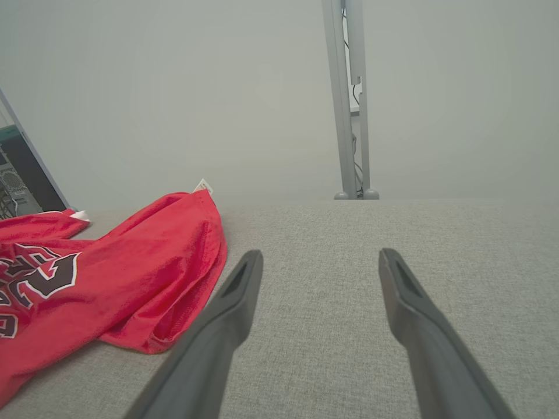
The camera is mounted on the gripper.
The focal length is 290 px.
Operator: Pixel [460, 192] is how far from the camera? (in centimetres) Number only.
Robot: 64.1
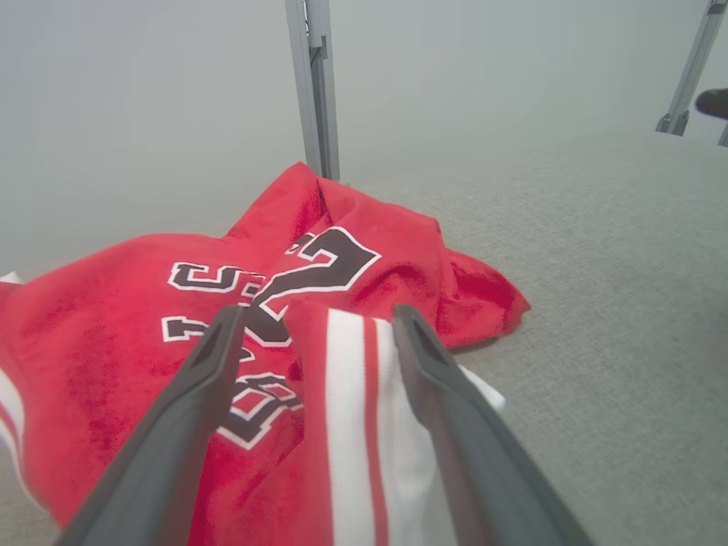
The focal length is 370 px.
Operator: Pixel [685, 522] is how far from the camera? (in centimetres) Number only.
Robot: 16.5
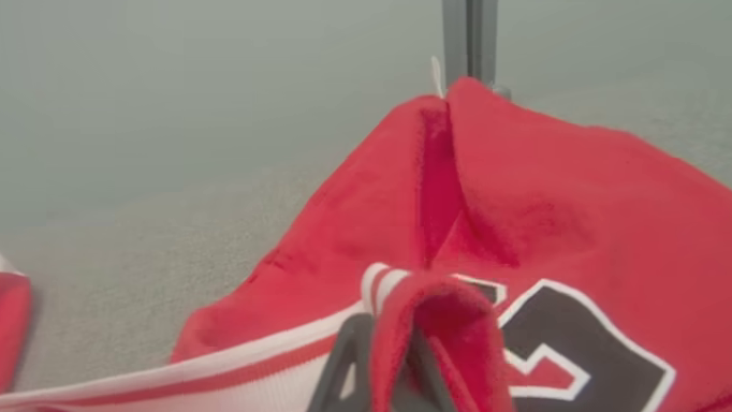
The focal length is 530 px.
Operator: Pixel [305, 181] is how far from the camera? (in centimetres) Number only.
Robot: 32.8
